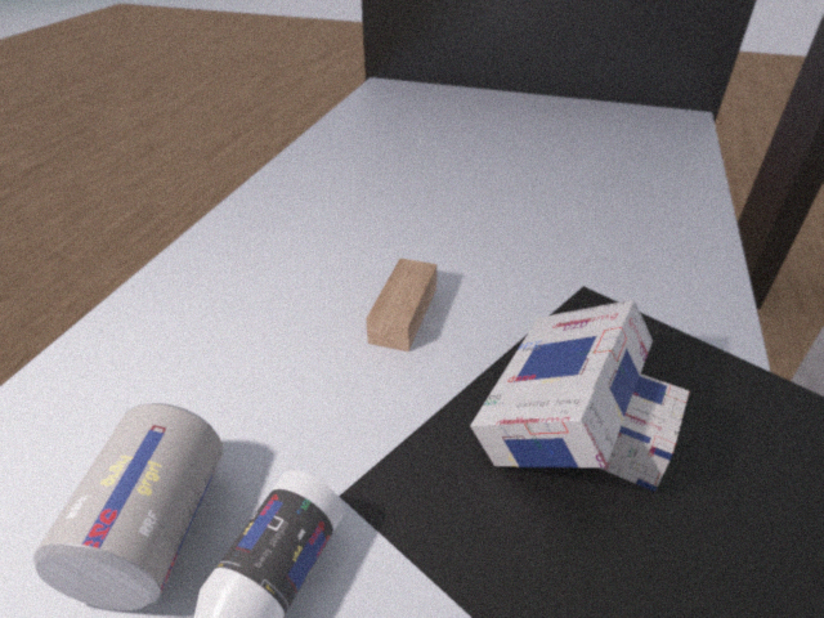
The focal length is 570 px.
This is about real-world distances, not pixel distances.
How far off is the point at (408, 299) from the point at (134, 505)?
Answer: 29.2 centimeters.
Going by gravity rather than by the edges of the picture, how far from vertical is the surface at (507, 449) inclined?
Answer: 0 deg.
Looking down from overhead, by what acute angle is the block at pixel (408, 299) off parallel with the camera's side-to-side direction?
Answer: 73 deg.
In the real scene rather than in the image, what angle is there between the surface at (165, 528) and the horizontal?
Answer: 67 deg.
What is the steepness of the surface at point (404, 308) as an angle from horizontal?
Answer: 0 deg.
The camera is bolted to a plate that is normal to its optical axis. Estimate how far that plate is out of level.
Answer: 51 deg.
